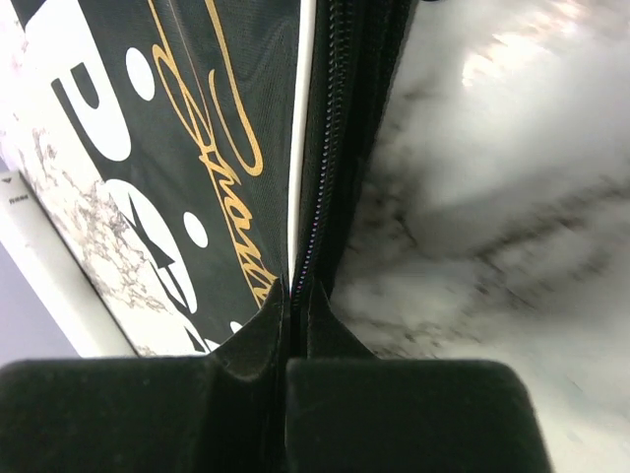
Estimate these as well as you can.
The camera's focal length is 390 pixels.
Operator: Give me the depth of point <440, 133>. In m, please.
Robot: ~0.107 m
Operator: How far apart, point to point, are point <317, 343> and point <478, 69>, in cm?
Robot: ~7.6 cm
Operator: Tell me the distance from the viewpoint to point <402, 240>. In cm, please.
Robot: ~13.5 cm
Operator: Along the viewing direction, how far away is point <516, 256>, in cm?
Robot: ~10.9 cm
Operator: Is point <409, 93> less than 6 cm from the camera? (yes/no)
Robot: no
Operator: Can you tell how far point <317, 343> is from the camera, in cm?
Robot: ~8.6 cm
